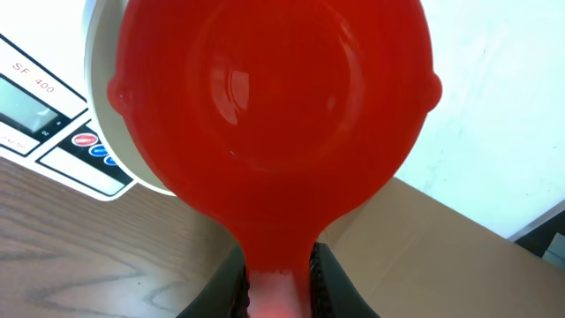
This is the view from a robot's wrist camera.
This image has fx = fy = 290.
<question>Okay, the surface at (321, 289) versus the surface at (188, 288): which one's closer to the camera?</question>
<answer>The surface at (321, 289).</answer>
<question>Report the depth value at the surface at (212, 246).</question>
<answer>428 mm.</answer>
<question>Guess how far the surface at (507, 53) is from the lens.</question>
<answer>392 mm.</answer>
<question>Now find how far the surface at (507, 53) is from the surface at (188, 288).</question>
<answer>575 mm.</answer>
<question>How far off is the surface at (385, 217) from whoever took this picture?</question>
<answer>910 mm.</answer>
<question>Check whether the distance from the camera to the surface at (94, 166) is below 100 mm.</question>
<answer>No.</answer>
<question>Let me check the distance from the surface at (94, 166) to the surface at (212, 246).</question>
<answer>243 mm.</answer>
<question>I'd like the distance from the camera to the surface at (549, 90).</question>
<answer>393 mm.</answer>
